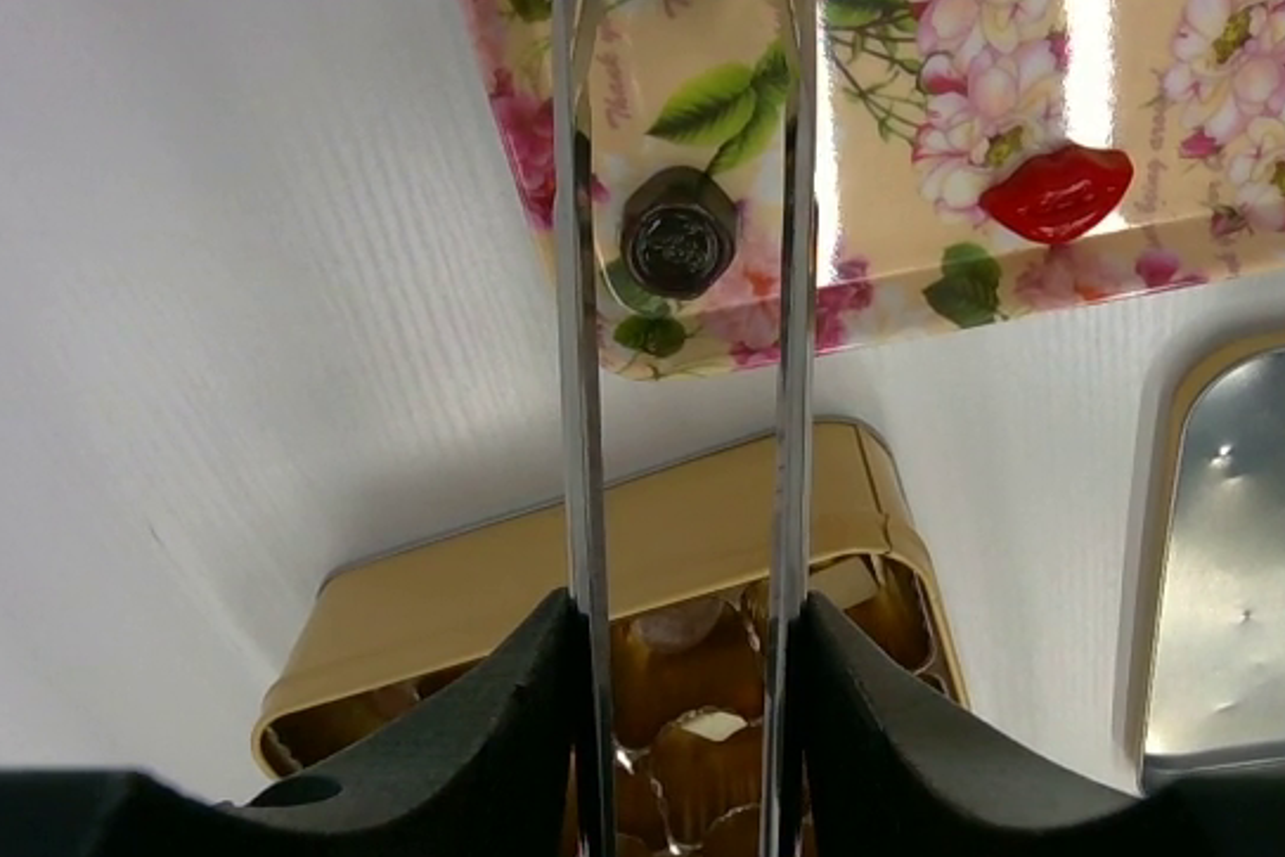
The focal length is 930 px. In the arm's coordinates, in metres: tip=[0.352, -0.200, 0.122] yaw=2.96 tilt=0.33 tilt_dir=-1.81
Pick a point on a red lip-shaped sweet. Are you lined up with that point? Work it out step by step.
Red lip-shaped sweet: pixel (1061, 192)
Spot straight below the gripper: (682, 379)
Gap right in the image ≈ 0.084 m
Gap up in the image ≈ 0.044 m
Image right, in the arm's axes = (cos(yaw), sin(yaw)) = (cos(2.96), sin(2.96)) = (-0.984, 0.181)
Image up, in the arm's axes = (-sin(yaw), cos(yaw)) = (-0.181, -0.984)
Move = gap right × image right + gap up × image up = 0.084 × (-0.984, 0.181) + 0.044 × (-0.181, -0.984) = (-0.091, -0.028) m
Target = tip + move = (0.352, -0.200) + (-0.091, -0.028) = (0.261, -0.228) m
Length of the move = √((-0.091)² + (-0.028)²) = 0.095 m
Lined up (within 0.02 m)? 0.095 ≥ 0.02, so no
